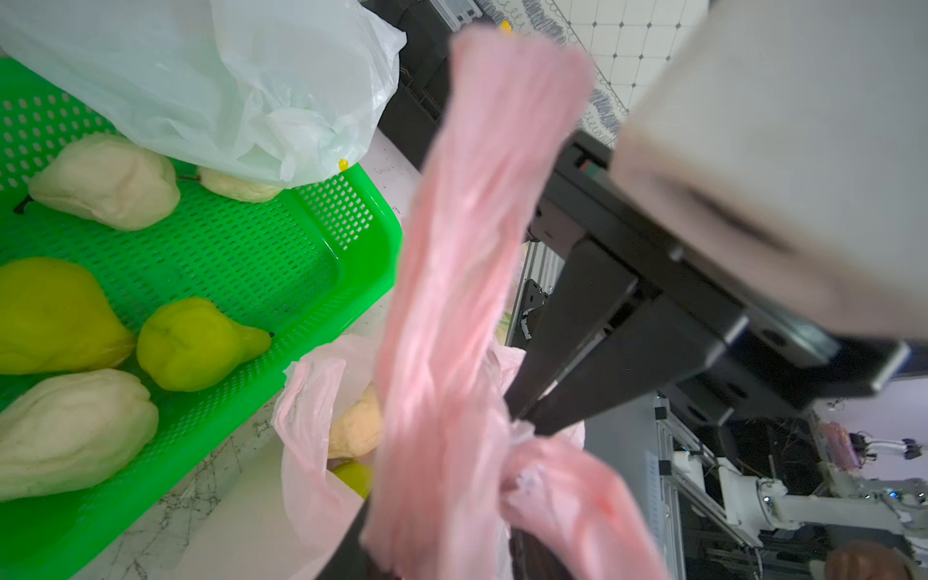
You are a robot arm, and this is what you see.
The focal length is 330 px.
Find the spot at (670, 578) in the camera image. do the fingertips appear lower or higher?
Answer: higher
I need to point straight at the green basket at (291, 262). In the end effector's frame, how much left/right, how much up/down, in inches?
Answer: left by 7.5 in; down by 2.5 in
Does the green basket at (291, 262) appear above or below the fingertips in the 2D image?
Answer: above
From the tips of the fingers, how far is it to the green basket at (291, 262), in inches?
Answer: 13.7 in
